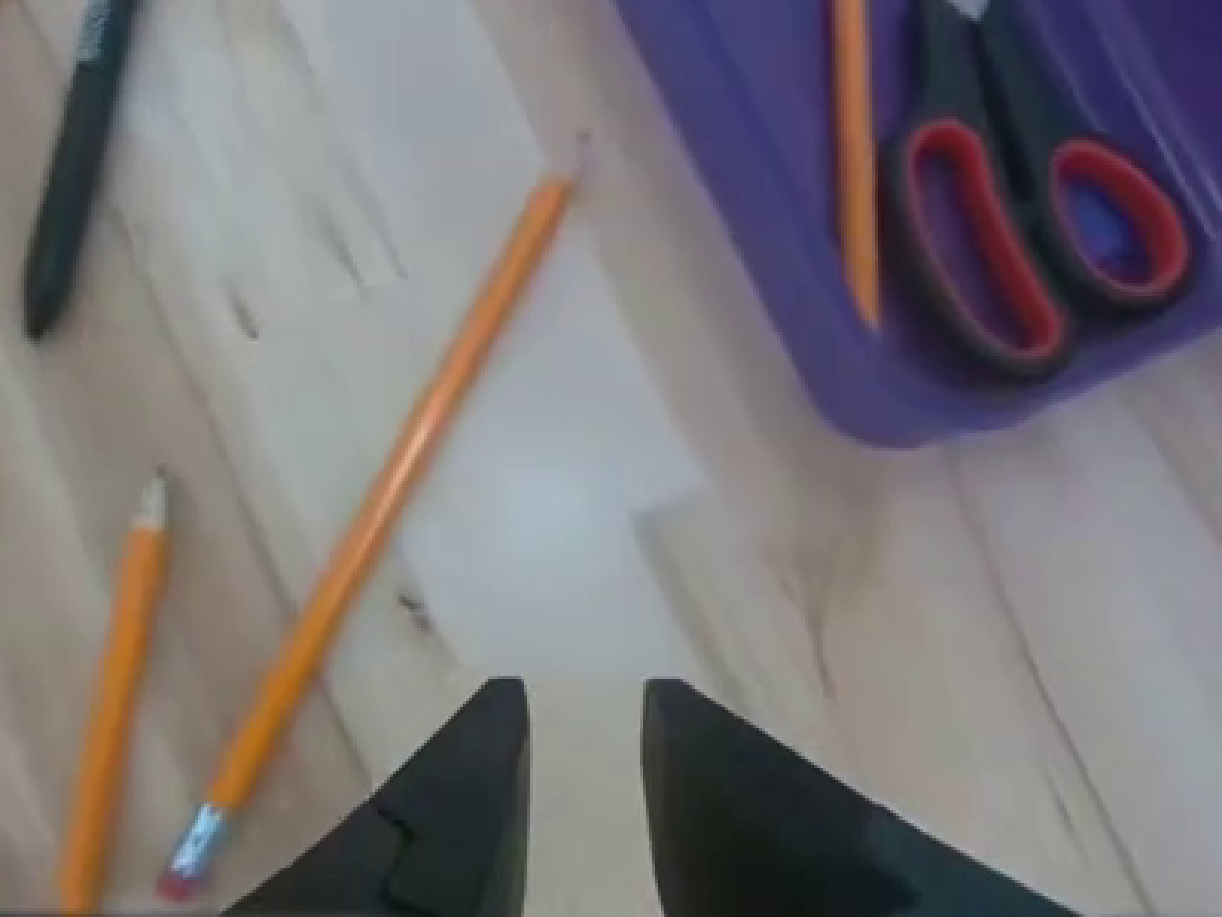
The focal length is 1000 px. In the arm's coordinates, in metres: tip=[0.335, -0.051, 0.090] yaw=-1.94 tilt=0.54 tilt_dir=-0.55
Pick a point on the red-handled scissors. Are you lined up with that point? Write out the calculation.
Red-handled scissors: at (1031, 199)
Going straight down, the gripper lands at: (489, 715)
Gap right in the picture ≈ 0.130 m
Gap up in the picture ≈ 0.122 m
Picture right, in the arm's axes = (cos(yaw), sin(yaw)) = (cos(-1.94), sin(-1.94)) = (-0.361, -0.933)
Picture up, in the arm's axes = (-sin(yaw), cos(yaw)) = (0.933, -0.361)
Move = gap right * picture right + gap up * picture up = 0.130 * (-0.361, -0.933) + 0.122 * (0.933, -0.361) = (0.067, -0.165) m
Target = tip + move = (0.335, -0.051) + (0.067, -0.165) = (0.402, -0.216) m
Length of the move = sqrt(0.067^2 + (-0.165)^2) = 0.178 m
Lined up (within 0.02 m)? 0.178 >= 0.02, so no
